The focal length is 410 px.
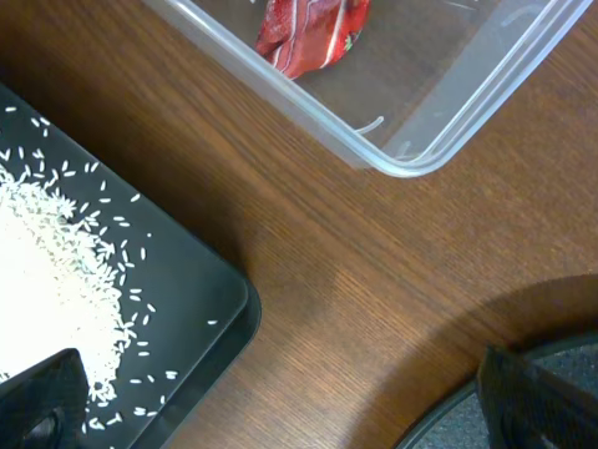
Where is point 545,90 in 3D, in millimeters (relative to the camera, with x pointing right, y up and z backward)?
(152, 83, -253)

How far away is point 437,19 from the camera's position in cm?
24.7

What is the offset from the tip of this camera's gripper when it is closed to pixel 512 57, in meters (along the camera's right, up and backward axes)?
(0.086, 0.098, -0.062)

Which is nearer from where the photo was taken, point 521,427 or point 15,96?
point 521,427

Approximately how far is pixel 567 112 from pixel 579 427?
24.6cm

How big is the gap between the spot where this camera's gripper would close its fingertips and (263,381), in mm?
170

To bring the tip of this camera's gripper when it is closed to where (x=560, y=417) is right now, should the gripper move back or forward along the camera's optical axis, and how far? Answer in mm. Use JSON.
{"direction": "back", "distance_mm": 25}

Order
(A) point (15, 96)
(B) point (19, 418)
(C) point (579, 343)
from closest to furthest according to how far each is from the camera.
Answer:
(B) point (19, 418) < (A) point (15, 96) < (C) point (579, 343)

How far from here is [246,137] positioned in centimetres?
24.5

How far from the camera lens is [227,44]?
150 millimetres

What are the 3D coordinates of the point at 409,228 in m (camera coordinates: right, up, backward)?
(0.068, -0.003, -0.252)

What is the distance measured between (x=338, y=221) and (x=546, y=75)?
0.157 meters

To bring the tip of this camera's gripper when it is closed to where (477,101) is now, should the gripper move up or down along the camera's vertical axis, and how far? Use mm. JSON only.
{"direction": "up", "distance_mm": 81}

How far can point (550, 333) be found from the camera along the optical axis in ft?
0.848

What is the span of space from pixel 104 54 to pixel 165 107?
4.9cm

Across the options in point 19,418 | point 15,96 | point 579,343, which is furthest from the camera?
point 579,343

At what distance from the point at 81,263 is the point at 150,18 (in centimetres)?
15.4

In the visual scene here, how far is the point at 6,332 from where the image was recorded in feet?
0.782

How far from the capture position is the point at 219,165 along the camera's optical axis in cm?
24.5

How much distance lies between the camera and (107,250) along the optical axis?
0.239 m

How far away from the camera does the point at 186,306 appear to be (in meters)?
0.244

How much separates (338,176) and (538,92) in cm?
13.4

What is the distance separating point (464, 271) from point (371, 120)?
0.109 metres

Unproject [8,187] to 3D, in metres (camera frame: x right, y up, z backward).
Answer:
(-0.174, 0.022, -0.234)

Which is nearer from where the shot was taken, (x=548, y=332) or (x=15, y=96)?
(x=15, y=96)

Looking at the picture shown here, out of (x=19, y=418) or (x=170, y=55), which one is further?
(x=170, y=55)

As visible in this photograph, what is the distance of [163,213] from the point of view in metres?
0.240
